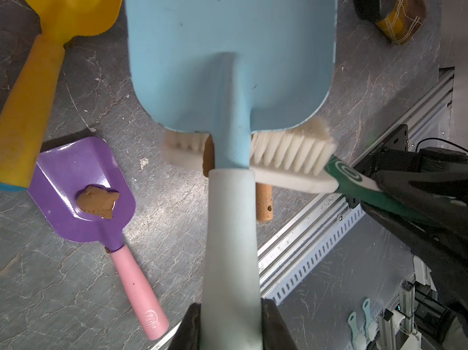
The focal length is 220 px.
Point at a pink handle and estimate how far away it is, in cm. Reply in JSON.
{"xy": [139, 292], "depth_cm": 22.2}
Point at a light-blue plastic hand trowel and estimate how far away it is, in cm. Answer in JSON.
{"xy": [259, 75], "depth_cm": 8.5}
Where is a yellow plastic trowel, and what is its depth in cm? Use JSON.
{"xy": [71, 18], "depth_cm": 16.8}
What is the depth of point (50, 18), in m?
0.160
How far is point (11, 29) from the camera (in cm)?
15.9
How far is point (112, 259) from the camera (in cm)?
21.6
